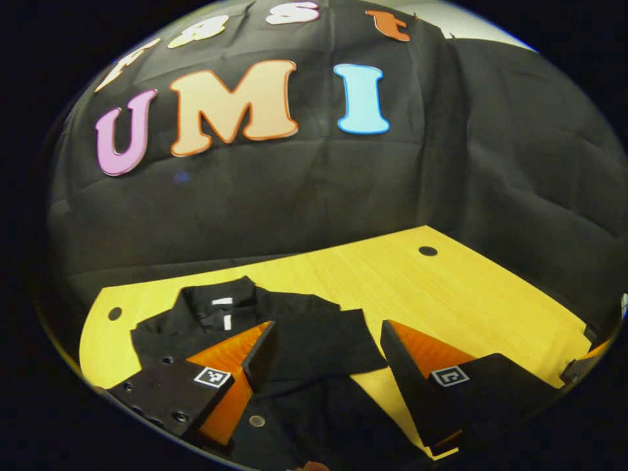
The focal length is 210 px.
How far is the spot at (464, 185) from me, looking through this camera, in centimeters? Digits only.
56.3
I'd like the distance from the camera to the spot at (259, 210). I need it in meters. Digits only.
0.551
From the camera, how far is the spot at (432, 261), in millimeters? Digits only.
435
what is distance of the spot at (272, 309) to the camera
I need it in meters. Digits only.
0.328
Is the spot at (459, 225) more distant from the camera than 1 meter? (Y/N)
N
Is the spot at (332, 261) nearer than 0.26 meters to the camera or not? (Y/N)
N
